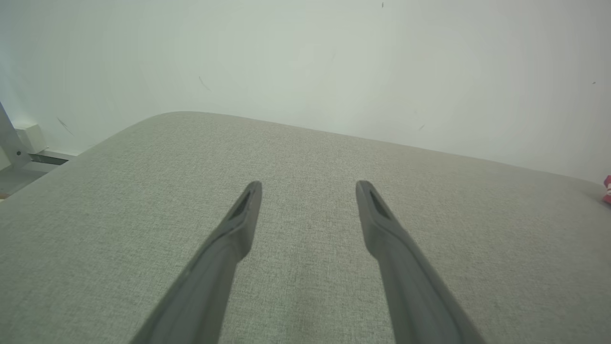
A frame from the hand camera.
As far as I can tell, the spot at (358, 62) is 53 centimeters from the camera.
Comparing how far the spot at (327, 199) and the spot at (272, 248) are from the camera, the nearer is the spot at (272, 248).
The depth of the spot at (443, 233) is 25 centimeters.
The distance from the camera to the spot at (177, 211) is 23 centimeters.
